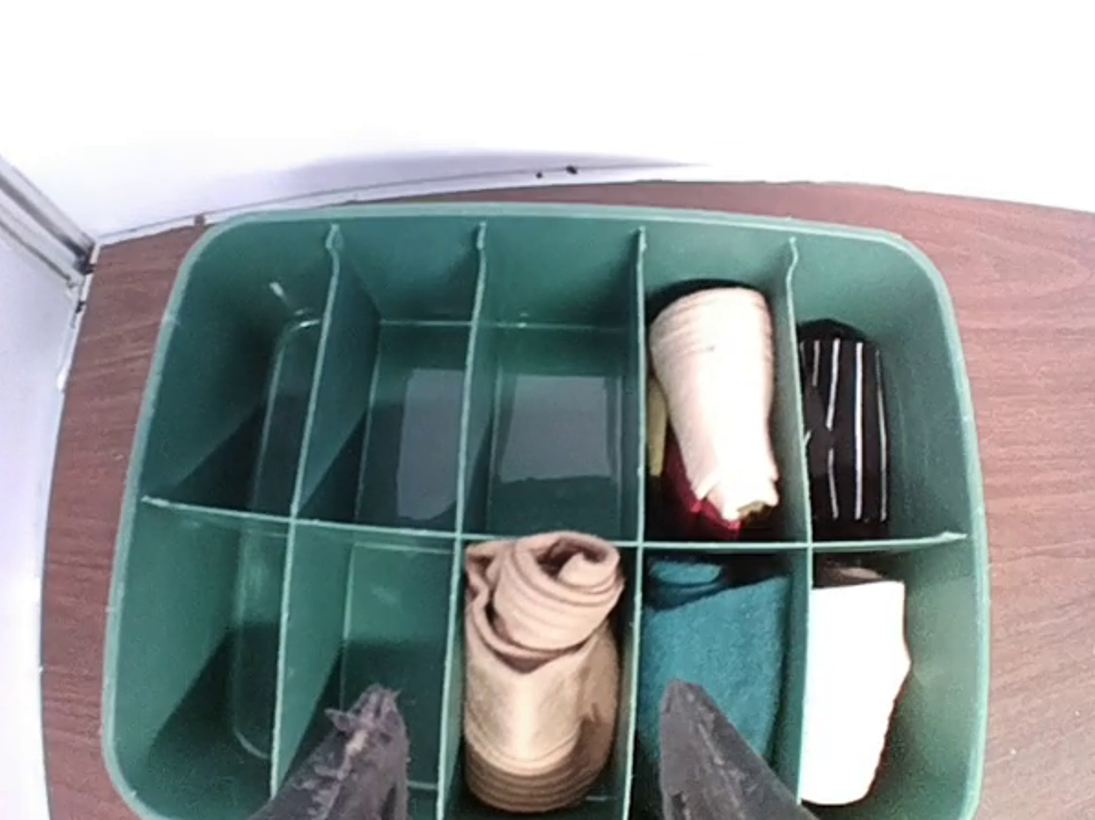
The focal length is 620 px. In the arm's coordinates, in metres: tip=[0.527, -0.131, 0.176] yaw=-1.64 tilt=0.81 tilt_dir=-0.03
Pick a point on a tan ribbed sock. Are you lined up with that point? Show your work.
Tan ribbed sock: pixel (541, 591)
Going straight down, the gripper lands at: (547, 673)
Gap right in the image ≈ -0.001 m
Gap up in the image ≈ 0.026 m
Image right, in the arm's axes = (cos(yaw), sin(yaw)) = (cos(-1.64), sin(-1.64)) = (-0.069, -0.998)
Image up, in the arm's axes = (-sin(yaw), cos(yaw)) = (0.998, -0.069)
Move = gap right × image right + gap up × image up = -0.001 × (-0.069, -0.998) + 0.026 × (0.998, -0.069) = (0.026, -0.001) m
Target = tip + move = (0.527, -0.131) + (0.026, -0.001) = (0.553, -0.132) m
Distance to move = √(0.026² + (-0.001)²) = 0.026 m
Lined up (within 0.02 m)? 0.026 ≥ 0.02, so no
